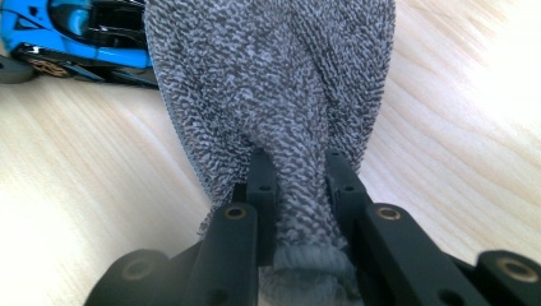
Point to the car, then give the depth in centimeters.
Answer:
(78, 31), 13.6 centimeters

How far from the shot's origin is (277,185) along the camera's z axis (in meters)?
0.08

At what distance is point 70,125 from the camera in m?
0.15

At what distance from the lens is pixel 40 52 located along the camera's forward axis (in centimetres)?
13.3

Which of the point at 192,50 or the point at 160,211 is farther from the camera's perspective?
the point at 160,211

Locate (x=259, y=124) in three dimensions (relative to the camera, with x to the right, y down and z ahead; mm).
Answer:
(-3, -9, 91)

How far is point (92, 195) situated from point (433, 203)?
0.18 m

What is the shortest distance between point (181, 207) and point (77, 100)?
3.31 inches

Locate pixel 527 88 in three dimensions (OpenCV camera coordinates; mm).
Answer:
(152, -38, 163)

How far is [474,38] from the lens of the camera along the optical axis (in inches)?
6.68

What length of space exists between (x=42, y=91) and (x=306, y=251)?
168 millimetres

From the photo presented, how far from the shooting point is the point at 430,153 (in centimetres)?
15.2

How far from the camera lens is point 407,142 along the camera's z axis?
0.15m

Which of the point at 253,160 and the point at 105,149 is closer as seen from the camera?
the point at 253,160

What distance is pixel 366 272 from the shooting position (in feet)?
0.22

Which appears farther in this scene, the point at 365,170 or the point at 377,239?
the point at 365,170

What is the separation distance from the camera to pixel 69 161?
0.469 ft

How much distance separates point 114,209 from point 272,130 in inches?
3.90
